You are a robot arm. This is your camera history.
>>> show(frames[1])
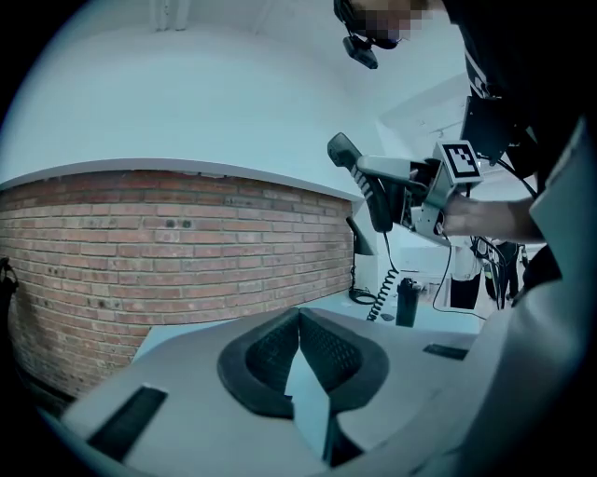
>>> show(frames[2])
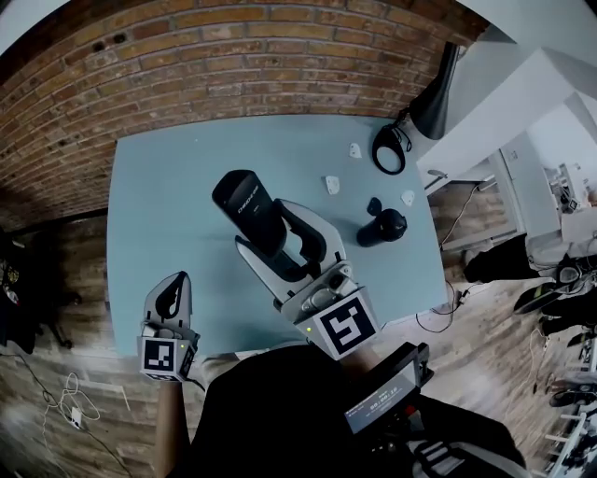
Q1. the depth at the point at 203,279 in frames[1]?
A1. 20.8 in

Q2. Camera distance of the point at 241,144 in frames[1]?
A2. 20.2 in

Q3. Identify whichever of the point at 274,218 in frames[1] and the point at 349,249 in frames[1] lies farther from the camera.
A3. the point at 349,249 in frames[1]

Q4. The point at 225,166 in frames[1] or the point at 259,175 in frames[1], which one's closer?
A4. the point at 225,166 in frames[1]

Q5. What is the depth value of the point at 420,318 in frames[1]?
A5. 18.4 in

